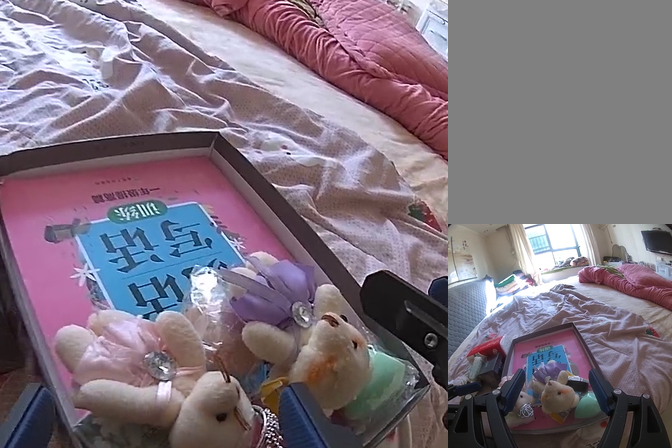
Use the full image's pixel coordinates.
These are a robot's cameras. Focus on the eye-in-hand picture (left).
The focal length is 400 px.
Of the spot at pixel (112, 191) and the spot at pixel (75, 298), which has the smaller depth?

The spot at pixel (75, 298)

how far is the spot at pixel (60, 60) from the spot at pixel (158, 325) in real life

48.5 cm

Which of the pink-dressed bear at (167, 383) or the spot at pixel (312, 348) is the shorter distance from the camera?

The pink-dressed bear at (167, 383)

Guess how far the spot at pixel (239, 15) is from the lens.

97.0 cm

